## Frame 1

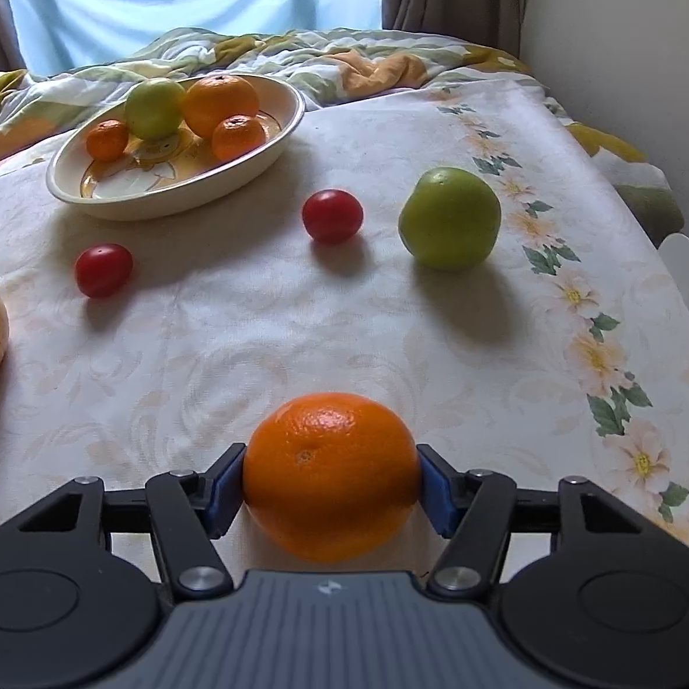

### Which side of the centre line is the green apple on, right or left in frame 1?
right

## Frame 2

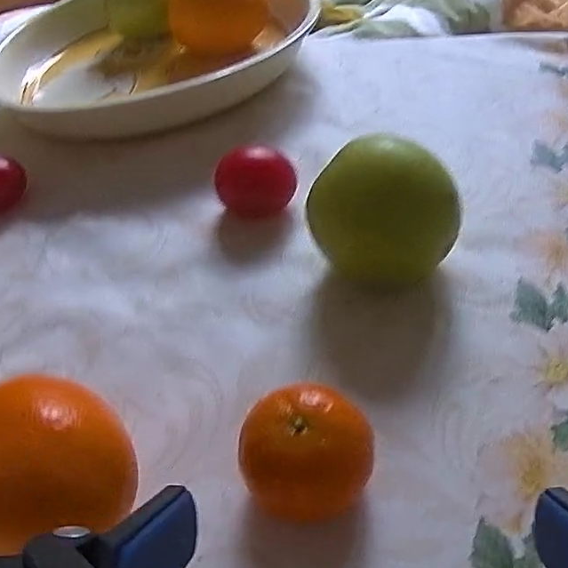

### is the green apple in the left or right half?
right

